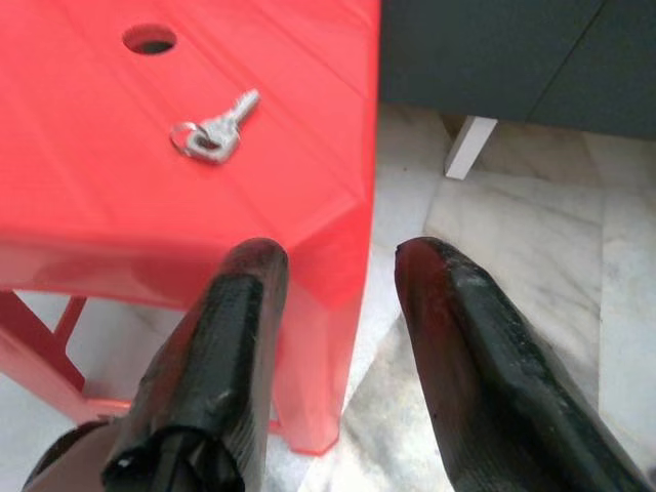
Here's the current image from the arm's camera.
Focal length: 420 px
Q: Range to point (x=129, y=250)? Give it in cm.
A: It's about 16.0 cm away.
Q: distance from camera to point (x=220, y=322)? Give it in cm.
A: Close to 6.2 cm.
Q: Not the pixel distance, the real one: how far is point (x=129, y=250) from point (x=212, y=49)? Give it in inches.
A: 5.0 in or so.
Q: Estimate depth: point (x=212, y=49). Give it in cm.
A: It's roughly 22.4 cm from the lens.
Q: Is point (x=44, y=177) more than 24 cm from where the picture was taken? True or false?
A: False.
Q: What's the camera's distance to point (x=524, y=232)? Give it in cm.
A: 76.0 cm from the camera.
